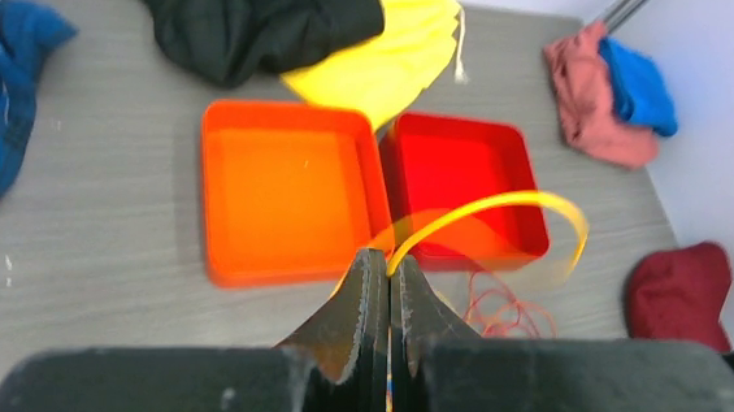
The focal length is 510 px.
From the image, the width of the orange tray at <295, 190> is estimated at 19cm.
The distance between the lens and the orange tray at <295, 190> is 57cm.
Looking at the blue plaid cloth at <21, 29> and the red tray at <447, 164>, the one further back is the red tray.
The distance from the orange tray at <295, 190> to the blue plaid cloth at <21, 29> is 29cm.
